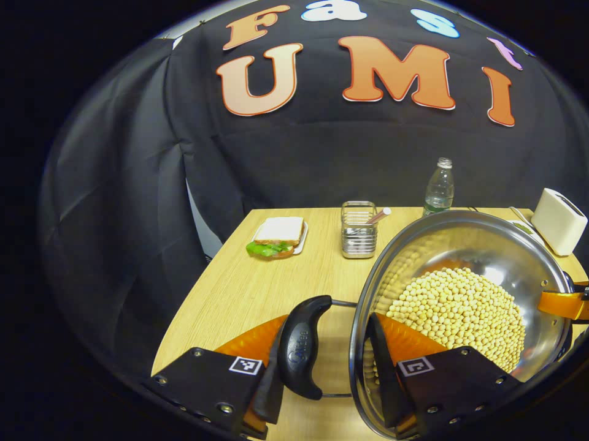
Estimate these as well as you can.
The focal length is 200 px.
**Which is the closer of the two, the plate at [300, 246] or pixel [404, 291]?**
Pixel [404, 291].

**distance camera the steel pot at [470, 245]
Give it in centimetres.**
15.3 cm.

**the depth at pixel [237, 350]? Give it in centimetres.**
7.7 cm.

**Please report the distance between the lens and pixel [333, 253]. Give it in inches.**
14.1 in.

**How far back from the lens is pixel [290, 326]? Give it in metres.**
0.101 m.

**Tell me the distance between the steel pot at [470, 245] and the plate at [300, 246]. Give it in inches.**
11.6 in.

